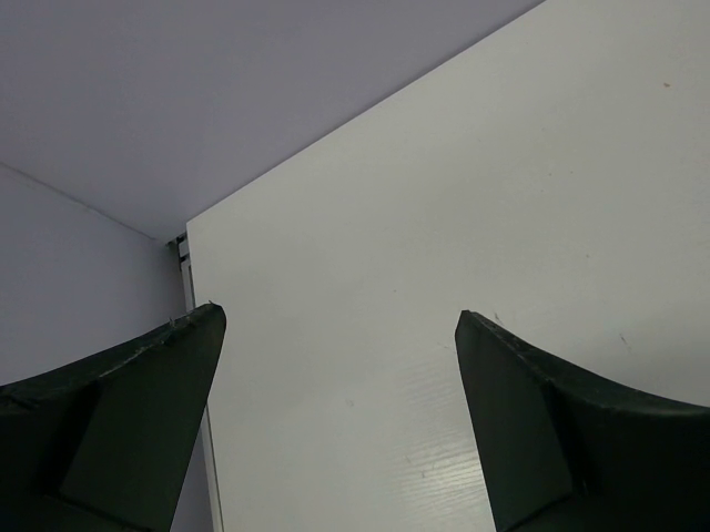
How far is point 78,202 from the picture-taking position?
48.2 centimetres

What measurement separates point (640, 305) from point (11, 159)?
55.6cm

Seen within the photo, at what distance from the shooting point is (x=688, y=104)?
0.323 meters

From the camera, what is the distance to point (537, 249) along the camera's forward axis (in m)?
0.340

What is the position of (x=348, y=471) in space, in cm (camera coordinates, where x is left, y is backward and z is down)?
(0.5, -35.5, 16.5)

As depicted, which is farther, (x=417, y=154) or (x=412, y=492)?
(x=417, y=154)

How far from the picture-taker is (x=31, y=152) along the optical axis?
41.3 centimetres

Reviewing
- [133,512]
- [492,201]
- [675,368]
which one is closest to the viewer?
[133,512]

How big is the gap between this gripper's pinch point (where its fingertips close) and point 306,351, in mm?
269

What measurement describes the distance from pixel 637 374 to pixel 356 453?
0.706 ft

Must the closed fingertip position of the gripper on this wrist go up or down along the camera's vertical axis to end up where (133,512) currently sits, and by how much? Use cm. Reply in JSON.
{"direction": "down", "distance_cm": 3.6}

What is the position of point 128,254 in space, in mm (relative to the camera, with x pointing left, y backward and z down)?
(270, -516, -19)

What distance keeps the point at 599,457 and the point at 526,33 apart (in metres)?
0.445

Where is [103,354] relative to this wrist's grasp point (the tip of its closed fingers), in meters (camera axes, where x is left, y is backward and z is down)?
(0.052, 0.050, 0.003)

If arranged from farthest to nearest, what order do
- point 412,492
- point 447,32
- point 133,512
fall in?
1. point 447,32
2. point 412,492
3. point 133,512

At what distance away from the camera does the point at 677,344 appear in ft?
0.925

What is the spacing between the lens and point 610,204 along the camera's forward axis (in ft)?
1.069

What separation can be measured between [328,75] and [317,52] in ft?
0.090

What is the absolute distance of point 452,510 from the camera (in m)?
0.312

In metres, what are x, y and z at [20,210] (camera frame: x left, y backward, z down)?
(0.325, -0.419, -0.059)

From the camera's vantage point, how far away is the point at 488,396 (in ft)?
0.372

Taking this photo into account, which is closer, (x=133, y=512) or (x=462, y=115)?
(x=133, y=512)

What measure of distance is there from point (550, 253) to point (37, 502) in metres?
0.338

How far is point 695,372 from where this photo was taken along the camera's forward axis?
27.3cm

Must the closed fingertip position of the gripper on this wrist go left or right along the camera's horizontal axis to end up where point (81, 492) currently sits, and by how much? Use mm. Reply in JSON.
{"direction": "left", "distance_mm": 42}

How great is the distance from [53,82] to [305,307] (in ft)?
0.949

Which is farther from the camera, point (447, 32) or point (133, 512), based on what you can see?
point (447, 32)
